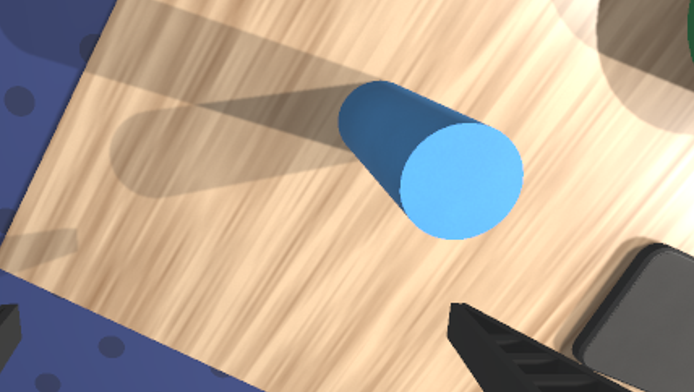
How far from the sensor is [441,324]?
28.1 cm

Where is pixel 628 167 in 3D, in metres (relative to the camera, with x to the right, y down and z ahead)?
(0.121, -0.014, 0.271)

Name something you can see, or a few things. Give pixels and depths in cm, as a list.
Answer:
- cylinder [432, 159]: 15.2 cm

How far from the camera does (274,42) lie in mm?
216

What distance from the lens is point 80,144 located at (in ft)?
0.693

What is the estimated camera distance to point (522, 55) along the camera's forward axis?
0.793 ft

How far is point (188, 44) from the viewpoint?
0.682 ft

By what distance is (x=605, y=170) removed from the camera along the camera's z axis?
0.269 m

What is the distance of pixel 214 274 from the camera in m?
0.246

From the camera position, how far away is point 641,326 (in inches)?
11.54

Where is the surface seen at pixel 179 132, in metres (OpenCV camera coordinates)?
(-0.075, -0.028, 0.219)
